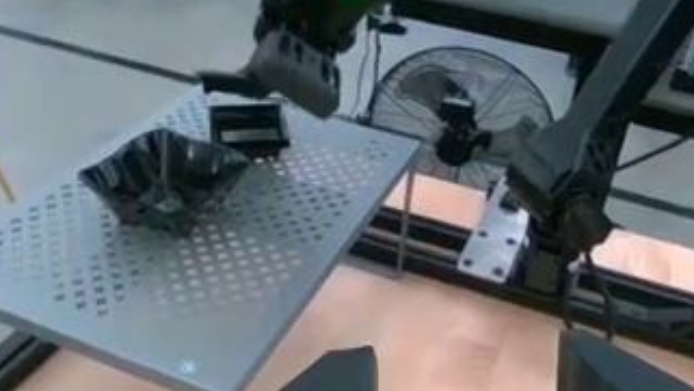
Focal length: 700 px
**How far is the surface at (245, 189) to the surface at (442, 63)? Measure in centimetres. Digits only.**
140.0

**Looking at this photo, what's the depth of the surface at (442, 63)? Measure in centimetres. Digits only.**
184.9

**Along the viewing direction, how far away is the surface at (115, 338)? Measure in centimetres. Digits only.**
40.2

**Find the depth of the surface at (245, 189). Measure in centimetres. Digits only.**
53.1

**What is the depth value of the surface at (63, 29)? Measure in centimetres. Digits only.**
311.7

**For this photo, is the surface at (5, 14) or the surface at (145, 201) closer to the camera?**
surface at (145, 201)

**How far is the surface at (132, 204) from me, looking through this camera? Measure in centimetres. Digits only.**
47.5

